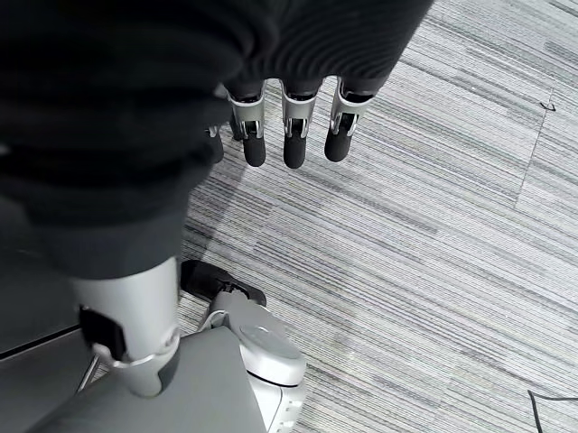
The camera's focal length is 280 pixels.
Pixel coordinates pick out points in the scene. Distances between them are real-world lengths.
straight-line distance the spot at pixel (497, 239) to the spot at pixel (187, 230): 60.6 cm
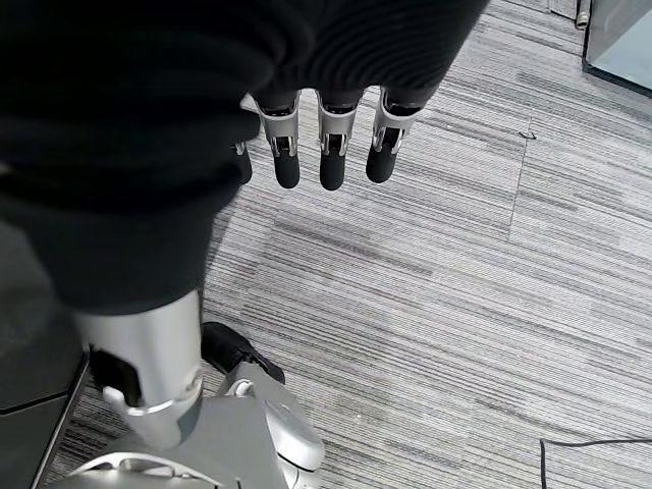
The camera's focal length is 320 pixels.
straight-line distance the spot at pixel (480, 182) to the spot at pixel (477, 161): 4.6 cm
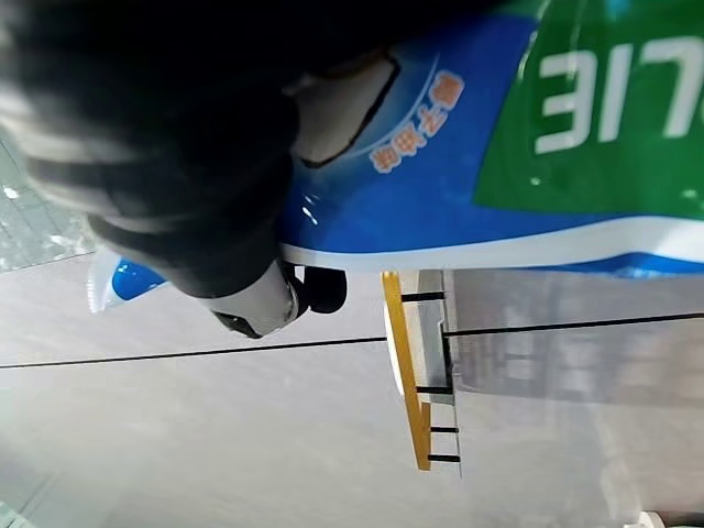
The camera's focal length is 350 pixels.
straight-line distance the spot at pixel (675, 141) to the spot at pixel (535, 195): 2.5 cm
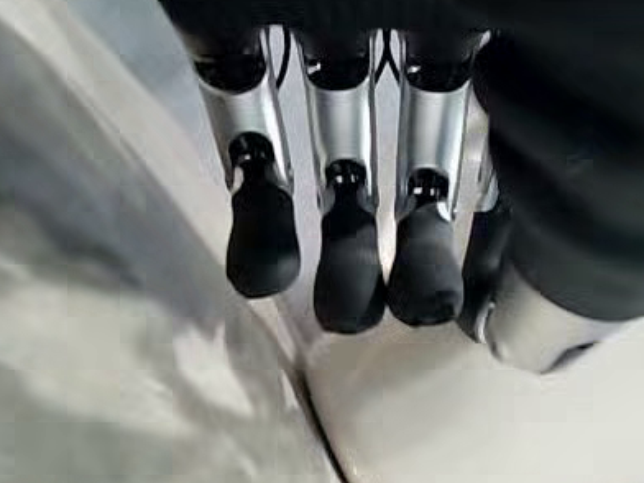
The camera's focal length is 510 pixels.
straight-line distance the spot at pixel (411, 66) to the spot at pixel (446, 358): 9.4 cm
